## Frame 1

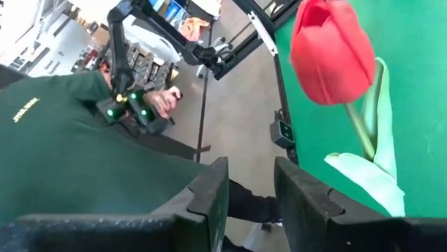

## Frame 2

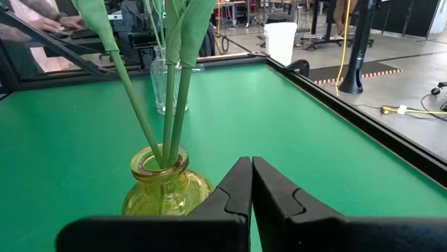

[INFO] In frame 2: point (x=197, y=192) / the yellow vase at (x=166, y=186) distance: 20 millimeters
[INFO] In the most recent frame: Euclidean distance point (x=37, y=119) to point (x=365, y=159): 584 millimeters
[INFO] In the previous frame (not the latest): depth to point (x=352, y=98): 99 millimeters
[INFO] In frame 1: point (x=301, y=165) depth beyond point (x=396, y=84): 74 millimeters
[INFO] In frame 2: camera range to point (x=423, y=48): 4381 millimeters
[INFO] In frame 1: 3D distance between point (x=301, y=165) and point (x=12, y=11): 5848 millimeters
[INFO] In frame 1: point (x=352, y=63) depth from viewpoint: 90 millimeters
